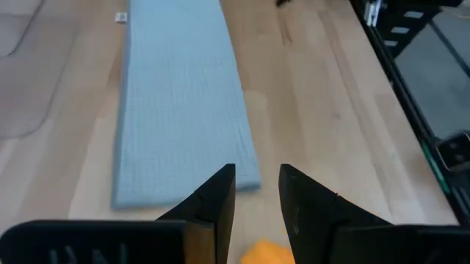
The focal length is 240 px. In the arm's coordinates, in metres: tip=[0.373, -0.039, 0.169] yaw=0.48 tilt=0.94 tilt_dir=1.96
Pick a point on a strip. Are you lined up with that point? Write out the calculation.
Strip: pixel (183, 110)
Spot straight below the gripper: (226, 241)
Offset right in the image: about -0.065 m
Offset up in the image: about 0.167 m
Image right, in the arm's axes = (cos(yaw), sin(yaw)) = (cos(0.48), sin(0.48)) = (0.887, 0.462)
Image up, in the arm's axes = (-sin(yaw), cos(yaw)) = (-0.462, 0.887)
Move = offset right * image right + offset up * image up = -0.065 * (0.887, 0.462) + 0.167 * (-0.462, 0.887) = (-0.135, 0.118) m
Goal = tip + move = (0.373, -0.039) + (-0.135, 0.118) = (0.238, 0.079) m
Distance to move = sqrt((-0.135)^2 + 0.118^2) = 0.179 m
Lined up (within 0.02 m)? 0.179 >= 0.02, so no
